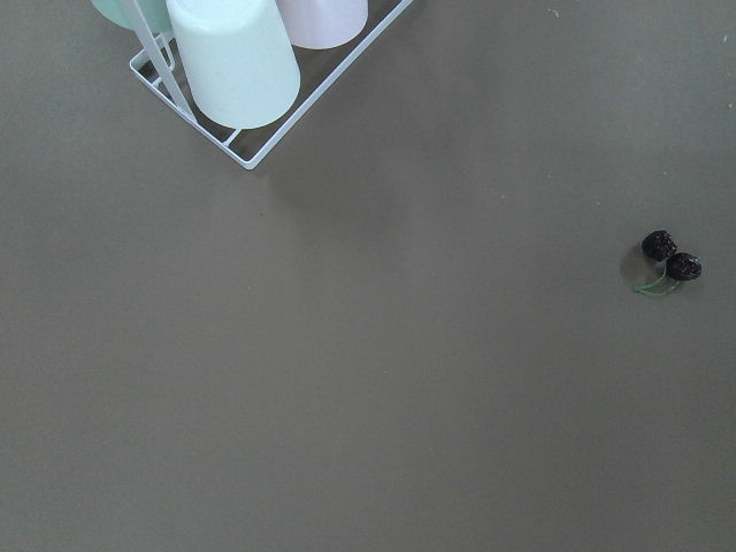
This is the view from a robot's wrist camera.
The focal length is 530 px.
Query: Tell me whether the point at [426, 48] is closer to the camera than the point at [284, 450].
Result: No.
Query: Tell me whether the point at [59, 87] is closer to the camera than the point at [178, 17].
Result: No.
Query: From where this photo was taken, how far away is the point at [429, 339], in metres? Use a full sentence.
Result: From the viewpoint of this photo, the point at [429, 339] is 0.429 meters away.
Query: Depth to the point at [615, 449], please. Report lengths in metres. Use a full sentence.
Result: Measured from the camera, the point at [615, 449] is 0.425 meters away.
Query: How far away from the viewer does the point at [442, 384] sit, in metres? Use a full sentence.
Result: The photo places the point at [442, 384] at a depth of 0.424 meters.
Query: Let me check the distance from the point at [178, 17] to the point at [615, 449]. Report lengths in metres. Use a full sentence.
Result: The distance from the point at [178, 17] to the point at [615, 449] is 0.430 meters.
